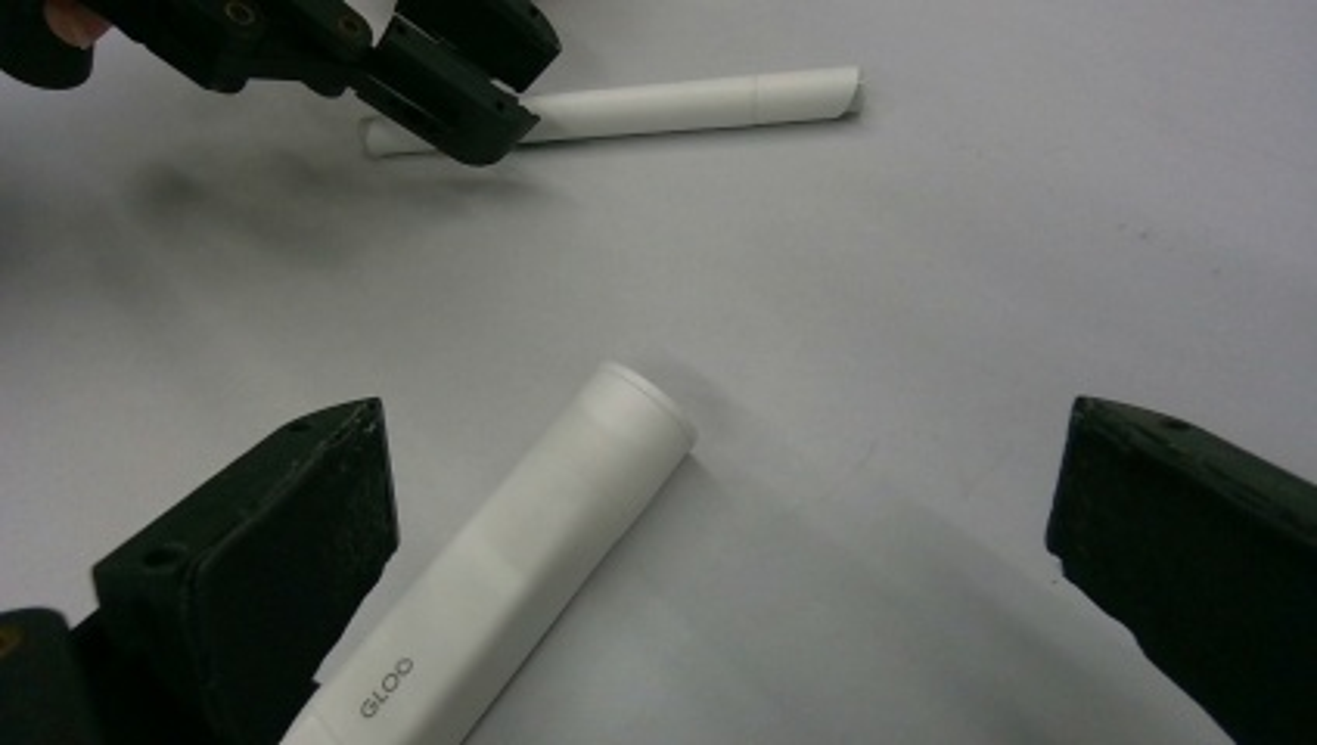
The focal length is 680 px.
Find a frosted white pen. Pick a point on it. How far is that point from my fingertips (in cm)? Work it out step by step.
Where the fingertips would meet: at (710, 411), depth ≈ 11.2 cm
Frosted white pen: at (408, 693), depth ≈ 10.7 cm
Ahead = object depth − fingertip depth = 10.7 − 11.2 = -0.5 cm
Right of the fingertips ≈ -4.8 cm
Down from the fingertips ≈ 4.5 cm
Total distance = √(ahead² + right² + down²) = √((-0.5)² + (-4.8)² + 4.5²) = 6.6 cm
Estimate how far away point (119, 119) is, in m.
0.245
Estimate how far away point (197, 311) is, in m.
0.187
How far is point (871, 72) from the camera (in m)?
0.189
